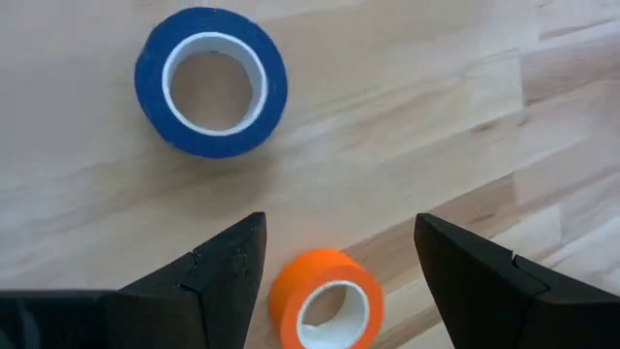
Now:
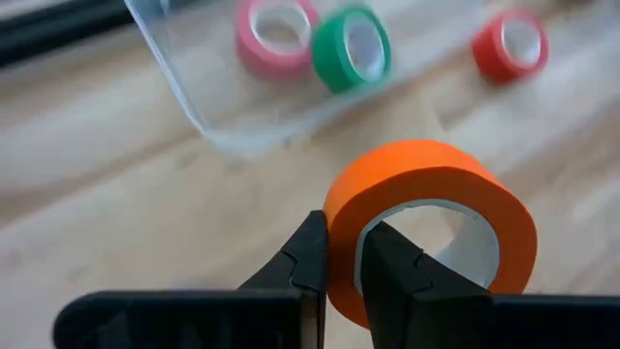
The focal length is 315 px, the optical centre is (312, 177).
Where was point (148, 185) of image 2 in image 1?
out of view
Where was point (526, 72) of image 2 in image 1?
out of view
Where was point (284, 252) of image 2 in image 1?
on the gripper
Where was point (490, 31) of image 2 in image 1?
out of view
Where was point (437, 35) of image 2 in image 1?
out of view
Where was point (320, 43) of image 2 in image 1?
out of view
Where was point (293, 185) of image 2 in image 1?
out of view
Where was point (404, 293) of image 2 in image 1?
on the gripper
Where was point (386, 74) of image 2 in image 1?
out of view
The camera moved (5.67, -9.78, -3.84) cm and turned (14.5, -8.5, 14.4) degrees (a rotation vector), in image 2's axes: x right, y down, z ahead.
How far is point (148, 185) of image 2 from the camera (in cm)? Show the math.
Same point in image 1: out of view, so can't triangulate
Estimated depth ≈ 21.2 cm
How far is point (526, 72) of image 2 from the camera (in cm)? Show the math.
Same point in image 1: out of view, so can't triangulate
Estimated depth ≈ 27.8 cm
